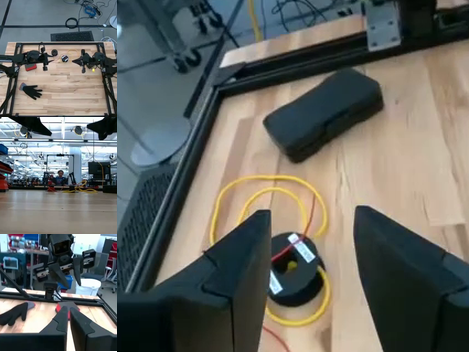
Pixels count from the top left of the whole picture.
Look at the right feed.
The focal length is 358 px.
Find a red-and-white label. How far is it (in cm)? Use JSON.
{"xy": [303, 251], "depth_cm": 35.6}
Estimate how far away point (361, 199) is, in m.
0.416
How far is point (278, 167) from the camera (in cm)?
50.2
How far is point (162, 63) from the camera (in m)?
2.860
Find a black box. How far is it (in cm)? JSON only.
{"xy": [326, 111], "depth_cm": 48.8}
